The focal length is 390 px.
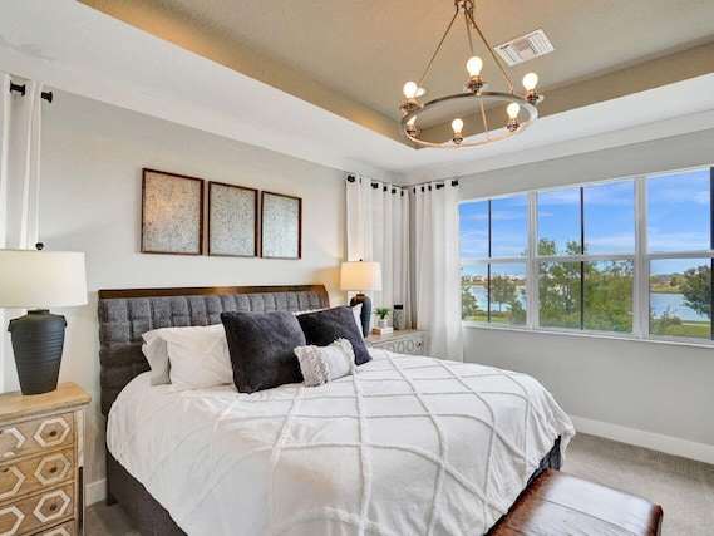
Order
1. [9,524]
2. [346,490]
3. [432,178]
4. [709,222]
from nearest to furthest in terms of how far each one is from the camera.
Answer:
[346,490] < [9,524] < [709,222] < [432,178]

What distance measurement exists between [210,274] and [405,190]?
2.69 m

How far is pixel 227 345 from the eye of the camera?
2269mm

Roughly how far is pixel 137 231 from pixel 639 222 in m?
3.96

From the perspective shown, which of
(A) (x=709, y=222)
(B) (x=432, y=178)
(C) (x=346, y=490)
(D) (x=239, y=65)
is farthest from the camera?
(B) (x=432, y=178)

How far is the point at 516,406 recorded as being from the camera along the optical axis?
1912mm

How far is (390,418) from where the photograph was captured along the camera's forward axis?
1620 mm

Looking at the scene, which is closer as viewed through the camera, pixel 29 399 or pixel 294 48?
pixel 29 399

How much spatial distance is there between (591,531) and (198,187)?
2.93 meters

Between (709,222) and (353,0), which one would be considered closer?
(353,0)

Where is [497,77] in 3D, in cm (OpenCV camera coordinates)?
(102, -139, 286)

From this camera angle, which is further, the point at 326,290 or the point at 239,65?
the point at 326,290

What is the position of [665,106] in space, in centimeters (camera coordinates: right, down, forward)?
(226, -119, 289)

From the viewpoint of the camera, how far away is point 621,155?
3389 mm

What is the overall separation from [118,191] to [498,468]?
268 centimetres

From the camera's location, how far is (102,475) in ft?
7.97

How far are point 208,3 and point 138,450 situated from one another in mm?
2290

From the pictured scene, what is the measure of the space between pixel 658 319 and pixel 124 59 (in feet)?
14.1

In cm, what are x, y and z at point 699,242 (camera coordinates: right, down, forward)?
(271, -20, 313)

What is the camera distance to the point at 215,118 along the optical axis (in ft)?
9.79

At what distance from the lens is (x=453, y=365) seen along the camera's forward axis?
2.54 metres

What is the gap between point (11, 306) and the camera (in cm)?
177

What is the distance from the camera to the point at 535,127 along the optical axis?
3.27 meters
